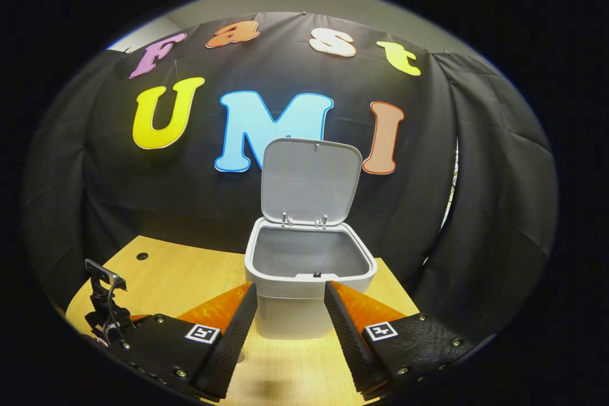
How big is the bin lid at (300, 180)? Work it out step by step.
Actual span ~ 18.8 cm
Edges: (261, 178), (356, 185)
Span in the image = sqrt((356 - 261)**2 + (185 - 178)**2) = 95 px
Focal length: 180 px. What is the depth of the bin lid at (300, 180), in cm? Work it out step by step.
Depth = focal length * actual span / span in the image = 180 * 18.8 / 95 = 35.6 cm
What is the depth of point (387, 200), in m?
0.60
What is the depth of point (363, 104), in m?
0.46
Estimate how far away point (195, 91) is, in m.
0.41
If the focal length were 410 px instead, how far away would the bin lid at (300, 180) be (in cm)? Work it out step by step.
Depth = focal length * actual span / span in the image = 410 * 18.8 / 95 = 81.1 cm
